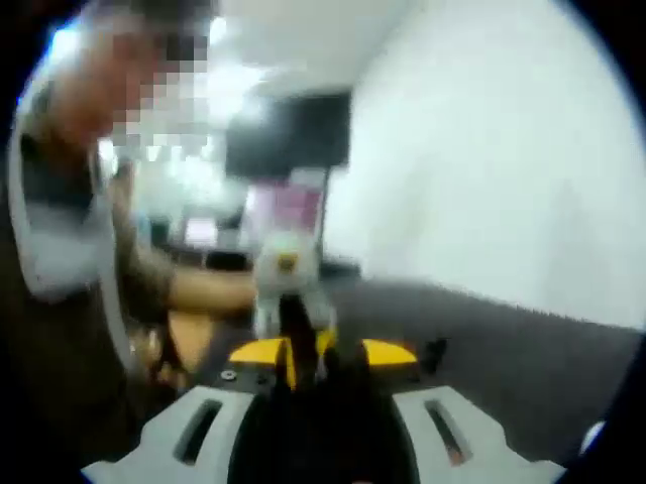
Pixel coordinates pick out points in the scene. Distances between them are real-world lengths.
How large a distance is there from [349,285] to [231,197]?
8.065 feet

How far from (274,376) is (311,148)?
2.703ft

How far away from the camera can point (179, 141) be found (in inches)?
91.15

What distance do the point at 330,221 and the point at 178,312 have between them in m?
2.154

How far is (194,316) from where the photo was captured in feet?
1.032

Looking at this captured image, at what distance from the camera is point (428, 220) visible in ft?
2.725

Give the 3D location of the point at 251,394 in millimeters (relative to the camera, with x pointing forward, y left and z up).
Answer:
(56, 24, -52)

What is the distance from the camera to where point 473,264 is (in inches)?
22.80

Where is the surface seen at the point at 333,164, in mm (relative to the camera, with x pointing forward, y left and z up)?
(750, -40, 290)

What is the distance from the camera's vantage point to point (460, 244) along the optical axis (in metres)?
0.644

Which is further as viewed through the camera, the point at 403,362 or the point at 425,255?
the point at 425,255

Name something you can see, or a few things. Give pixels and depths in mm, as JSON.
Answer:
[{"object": "dark screen", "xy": [288, 136], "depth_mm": 812}]

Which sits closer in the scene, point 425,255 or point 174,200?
point 425,255

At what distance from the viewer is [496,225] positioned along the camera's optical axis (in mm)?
489

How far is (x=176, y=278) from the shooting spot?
31.4 cm

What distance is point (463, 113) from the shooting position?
0.557 metres

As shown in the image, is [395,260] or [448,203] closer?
[448,203]

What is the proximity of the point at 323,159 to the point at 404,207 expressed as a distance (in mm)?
498
